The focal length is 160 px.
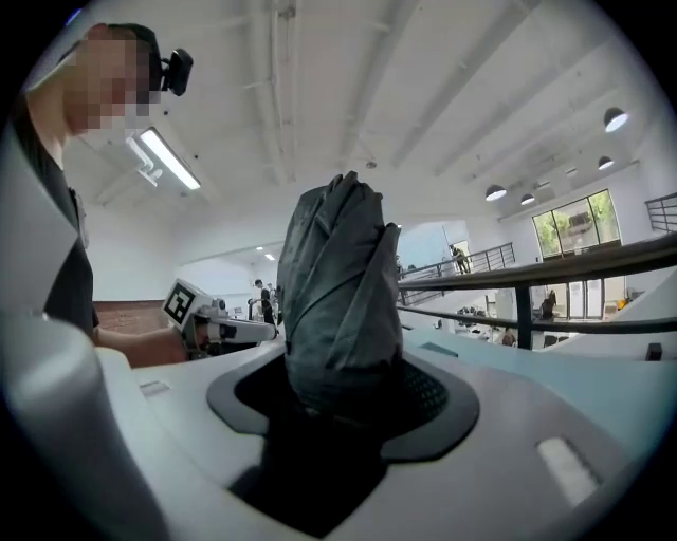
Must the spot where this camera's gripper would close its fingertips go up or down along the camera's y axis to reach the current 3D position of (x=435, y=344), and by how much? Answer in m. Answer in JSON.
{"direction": "down", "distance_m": 0.245}

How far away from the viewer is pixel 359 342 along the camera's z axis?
7.6 cm

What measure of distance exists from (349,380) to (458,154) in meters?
4.975

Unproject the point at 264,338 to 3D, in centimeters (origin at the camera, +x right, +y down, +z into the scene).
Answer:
(-12.0, 11.3, 22.0)

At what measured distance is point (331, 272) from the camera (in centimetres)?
8.5

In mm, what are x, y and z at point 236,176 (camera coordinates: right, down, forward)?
(-2033, -1712, 2491)

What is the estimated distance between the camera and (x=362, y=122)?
206.5 cm

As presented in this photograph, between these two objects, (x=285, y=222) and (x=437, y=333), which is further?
(x=285, y=222)

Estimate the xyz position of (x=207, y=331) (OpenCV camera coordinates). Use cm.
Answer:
(-21.3, 10.4, 19.8)

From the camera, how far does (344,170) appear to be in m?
3.329

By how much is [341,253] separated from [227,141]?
9.983ft

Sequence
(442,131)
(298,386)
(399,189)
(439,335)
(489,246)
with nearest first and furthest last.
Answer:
(298,386) → (439,335) → (442,131) → (399,189) → (489,246)

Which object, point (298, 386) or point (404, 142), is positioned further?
point (404, 142)

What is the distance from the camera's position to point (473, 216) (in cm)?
419.7

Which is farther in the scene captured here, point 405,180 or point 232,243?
point 405,180

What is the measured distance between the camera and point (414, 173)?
382.1 centimetres

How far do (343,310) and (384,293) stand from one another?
0.025 metres

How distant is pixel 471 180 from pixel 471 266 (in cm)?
267.8

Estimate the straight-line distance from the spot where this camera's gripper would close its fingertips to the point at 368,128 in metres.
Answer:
3.407

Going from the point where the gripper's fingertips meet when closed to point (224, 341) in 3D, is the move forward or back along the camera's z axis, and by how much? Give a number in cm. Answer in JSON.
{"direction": "forward", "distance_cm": 9.7}

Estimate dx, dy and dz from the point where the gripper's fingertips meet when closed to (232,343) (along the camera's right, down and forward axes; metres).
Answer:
(-0.168, 0.071, 0.103)

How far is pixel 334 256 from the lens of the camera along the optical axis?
0.086 meters

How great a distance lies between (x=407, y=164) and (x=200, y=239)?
5185 millimetres

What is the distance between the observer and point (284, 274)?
0.314 feet

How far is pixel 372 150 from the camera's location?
9.654ft

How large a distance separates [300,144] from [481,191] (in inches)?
227.25

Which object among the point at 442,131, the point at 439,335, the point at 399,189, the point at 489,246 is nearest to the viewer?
the point at 439,335
